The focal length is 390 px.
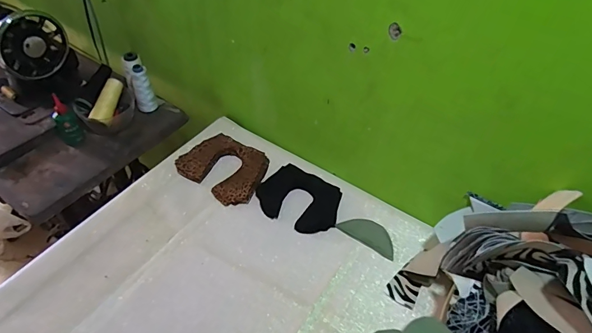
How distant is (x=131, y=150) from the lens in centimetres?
83.2

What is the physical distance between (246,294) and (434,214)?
364 mm

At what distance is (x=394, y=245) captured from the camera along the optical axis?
27.49 inches

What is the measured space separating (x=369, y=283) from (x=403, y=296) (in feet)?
0.189

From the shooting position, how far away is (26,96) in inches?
34.63

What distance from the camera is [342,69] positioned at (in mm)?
643

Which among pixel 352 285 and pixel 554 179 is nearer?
pixel 554 179

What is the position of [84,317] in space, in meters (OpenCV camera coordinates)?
(-0.321, 0.230, 0.592)

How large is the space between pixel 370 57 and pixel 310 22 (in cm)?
11.4

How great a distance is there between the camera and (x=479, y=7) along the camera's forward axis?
0.473 metres

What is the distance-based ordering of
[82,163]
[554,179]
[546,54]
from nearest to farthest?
[546,54], [554,179], [82,163]

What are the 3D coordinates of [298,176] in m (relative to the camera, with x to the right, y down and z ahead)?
(0.005, 0.020, 0.787)

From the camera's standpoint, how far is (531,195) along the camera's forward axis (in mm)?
588

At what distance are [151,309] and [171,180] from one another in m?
0.252

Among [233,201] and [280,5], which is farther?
[233,201]

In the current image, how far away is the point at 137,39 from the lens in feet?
3.165

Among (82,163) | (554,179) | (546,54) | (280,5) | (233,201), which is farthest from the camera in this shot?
(82,163)

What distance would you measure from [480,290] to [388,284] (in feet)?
0.508

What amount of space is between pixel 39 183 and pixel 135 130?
214mm

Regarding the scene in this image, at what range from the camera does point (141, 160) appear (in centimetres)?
109.2

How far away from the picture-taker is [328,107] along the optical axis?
717mm

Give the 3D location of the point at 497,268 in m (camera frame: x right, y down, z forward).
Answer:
(0.270, 0.137, 0.522)

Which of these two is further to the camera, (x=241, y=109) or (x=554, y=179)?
(x=241, y=109)
